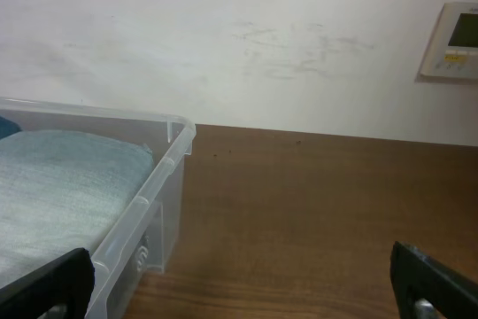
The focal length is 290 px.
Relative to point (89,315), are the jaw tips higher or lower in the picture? Higher.
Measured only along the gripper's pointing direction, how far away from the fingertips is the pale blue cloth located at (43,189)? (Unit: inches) 4.5in.
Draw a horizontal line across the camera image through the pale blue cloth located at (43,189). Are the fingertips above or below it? Below.
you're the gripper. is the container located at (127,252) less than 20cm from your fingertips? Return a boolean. True
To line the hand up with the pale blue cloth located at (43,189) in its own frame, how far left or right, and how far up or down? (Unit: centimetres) Left 14.2cm / down 4.0cm.
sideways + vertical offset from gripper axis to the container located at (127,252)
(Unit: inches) Left 2.3in / down 1.8in.
